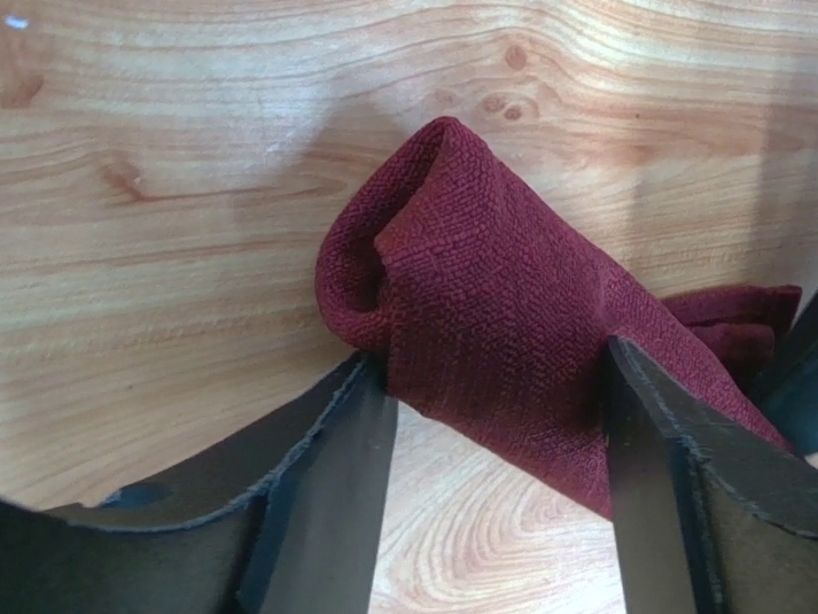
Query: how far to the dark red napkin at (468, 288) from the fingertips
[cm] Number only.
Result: 2.1
